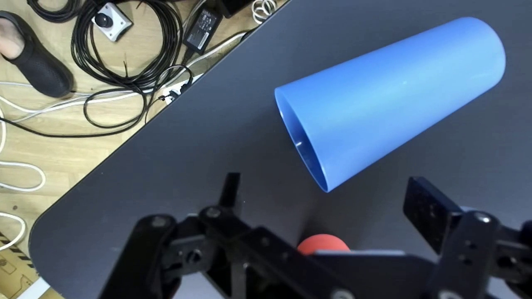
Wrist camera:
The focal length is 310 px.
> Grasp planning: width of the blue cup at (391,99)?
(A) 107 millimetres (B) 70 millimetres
B
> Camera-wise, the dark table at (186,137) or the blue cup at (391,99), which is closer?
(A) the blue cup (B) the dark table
A
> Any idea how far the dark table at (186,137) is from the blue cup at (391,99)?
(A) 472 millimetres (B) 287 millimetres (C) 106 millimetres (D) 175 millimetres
D
